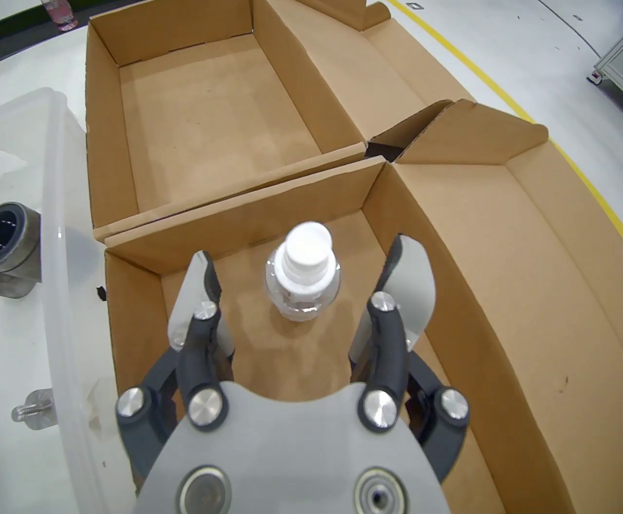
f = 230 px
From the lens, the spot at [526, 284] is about 0.173 metres away.
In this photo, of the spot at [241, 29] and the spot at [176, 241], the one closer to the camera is the spot at [176, 241].
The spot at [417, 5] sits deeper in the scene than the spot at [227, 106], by 1.412 metres.
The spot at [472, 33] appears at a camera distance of 1.596 metres.
